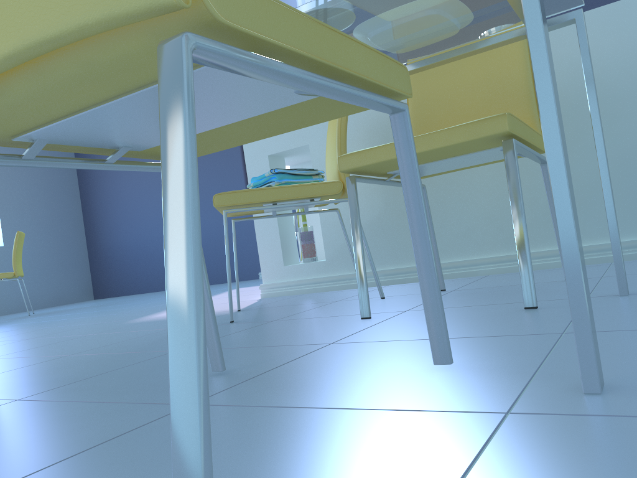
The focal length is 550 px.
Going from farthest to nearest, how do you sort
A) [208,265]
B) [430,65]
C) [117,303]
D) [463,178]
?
[208,265]
[117,303]
[463,178]
[430,65]

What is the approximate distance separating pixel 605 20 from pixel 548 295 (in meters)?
1.04

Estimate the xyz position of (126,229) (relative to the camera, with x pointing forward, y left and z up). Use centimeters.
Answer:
(619, 215, 10)

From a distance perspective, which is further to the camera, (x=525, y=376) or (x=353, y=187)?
(x=353, y=187)

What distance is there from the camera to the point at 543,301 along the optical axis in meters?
1.13

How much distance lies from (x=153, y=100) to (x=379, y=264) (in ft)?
5.64

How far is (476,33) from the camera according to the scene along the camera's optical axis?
118cm

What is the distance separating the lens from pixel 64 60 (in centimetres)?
42

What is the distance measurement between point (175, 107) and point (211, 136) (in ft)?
1.31

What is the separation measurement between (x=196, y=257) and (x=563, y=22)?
3.37ft

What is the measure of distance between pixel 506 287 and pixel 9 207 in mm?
5796

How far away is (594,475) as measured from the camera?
35 centimetres

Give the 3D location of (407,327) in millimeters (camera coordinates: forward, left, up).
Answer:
(1045, -169, -168)

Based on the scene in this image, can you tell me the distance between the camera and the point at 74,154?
6.60m

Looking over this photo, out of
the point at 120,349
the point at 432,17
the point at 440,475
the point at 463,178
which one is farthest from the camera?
the point at 463,178

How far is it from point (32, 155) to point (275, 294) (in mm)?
1858

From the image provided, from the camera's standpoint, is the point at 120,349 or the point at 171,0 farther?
the point at 120,349

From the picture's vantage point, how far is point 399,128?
0.67 m

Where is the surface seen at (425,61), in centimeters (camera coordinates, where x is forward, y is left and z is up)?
(122, -24, 39)

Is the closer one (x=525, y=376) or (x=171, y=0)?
(x=171, y=0)

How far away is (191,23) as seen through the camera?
380mm

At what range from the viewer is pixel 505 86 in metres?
1.43

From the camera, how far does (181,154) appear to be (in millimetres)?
327
